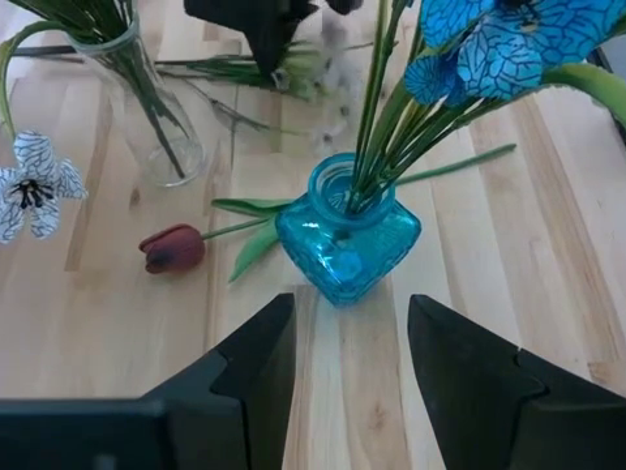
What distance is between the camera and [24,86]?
1.508ft

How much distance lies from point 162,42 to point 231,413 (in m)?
0.54

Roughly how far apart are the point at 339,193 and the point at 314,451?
0.601 feet

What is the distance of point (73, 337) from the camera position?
0.33 meters

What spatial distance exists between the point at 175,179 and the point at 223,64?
16.2 cm

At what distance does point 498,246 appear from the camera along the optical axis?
0.40 metres

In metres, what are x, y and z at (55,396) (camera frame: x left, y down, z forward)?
(0.186, 0.117, 0.302)

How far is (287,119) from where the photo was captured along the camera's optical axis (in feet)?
1.48

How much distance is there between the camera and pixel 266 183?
0.41 m

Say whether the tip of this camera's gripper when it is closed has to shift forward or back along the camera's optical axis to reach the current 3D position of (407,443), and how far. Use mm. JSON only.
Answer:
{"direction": "forward", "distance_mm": 193}

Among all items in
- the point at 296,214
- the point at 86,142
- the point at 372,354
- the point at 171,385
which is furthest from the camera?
the point at 86,142

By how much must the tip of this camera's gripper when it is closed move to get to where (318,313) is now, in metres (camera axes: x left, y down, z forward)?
(0.006, 0.045, 0.241)

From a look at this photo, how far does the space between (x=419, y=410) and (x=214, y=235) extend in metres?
0.22

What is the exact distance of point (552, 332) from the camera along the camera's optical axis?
13.91 inches

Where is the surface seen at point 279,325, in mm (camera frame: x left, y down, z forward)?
(7, 18, 85)

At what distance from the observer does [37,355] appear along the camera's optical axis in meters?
0.32

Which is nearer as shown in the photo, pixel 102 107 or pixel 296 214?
pixel 296 214

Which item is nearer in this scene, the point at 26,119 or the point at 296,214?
the point at 296,214

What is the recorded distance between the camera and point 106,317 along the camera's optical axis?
1.101 feet

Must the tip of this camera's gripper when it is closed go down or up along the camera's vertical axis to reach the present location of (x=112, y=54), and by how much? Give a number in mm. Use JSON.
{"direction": "up", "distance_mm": 133}

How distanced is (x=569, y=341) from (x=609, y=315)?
0.05 metres

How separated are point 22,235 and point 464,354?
40.7 cm

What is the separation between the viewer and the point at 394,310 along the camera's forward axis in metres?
0.36

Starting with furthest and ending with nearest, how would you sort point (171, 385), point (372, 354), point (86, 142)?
point (86, 142), point (372, 354), point (171, 385)

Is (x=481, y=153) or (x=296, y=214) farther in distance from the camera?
(x=481, y=153)

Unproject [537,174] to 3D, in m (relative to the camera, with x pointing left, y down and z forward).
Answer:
(-0.237, -0.064, 0.442)

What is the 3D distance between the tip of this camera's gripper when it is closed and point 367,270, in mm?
149
